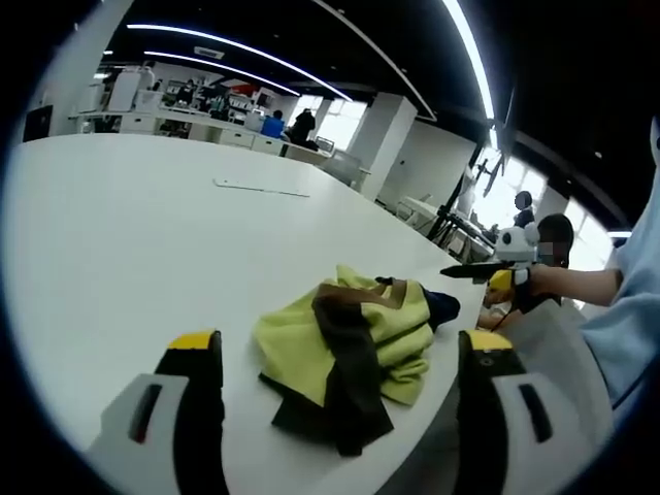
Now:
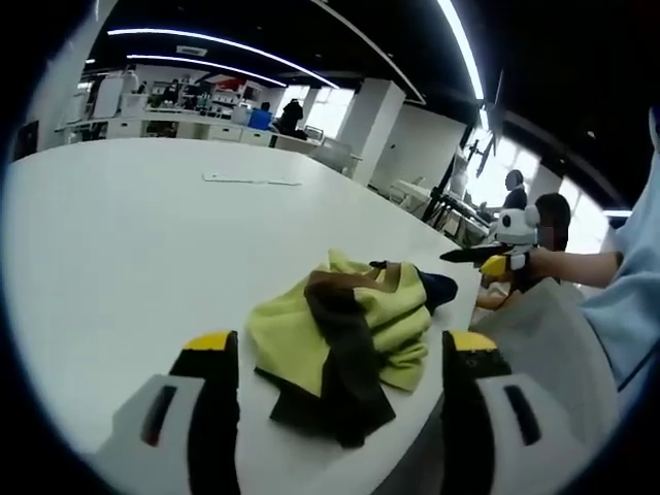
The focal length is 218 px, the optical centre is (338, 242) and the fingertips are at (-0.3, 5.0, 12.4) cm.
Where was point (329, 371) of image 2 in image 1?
[333, 382]
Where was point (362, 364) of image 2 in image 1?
[366, 377]
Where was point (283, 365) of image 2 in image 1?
[287, 374]
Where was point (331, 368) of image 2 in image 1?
[336, 379]
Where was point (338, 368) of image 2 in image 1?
[343, 380]
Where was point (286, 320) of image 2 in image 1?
[293, 330]
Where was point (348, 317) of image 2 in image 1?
[353, 330]
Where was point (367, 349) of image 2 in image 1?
[371, 362]
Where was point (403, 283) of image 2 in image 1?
[408, 300]
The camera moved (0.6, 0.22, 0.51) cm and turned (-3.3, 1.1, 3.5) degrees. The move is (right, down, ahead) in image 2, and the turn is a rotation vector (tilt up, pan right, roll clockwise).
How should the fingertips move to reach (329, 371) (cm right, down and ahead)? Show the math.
Same point in image 1: (333, 382)
Lens distortion: too large to triangulate
Estimated depth ≈ 13.8 cm
Right of the camera ≈ -0.7 cm
Down from the camera ≈ 9.4 cm
From the fingertips = (right, down, depth) - fingertips = (-0.7, 9.4, 13.8) - (-0.3, 5.0, 12.4) = (-0.4, 4.4, 1.4) cm
Between the fingers? no
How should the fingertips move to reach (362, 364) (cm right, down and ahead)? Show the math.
Same point in image 1: (366, 377)
Lens distortion: too large to triangulate
Estimated depth ≈ 14.6 cm
Right of the camera ≈ 1.8 cm
Down from the camera ≈ 9.2 cm
From the fingertips = (right, down, depth) - fingertips = (1.8, 9.2, 14.6) - (-0.3, 5.0, 12.4) = (2.1, 4.2, 2.2) cm
Between the fingers? no
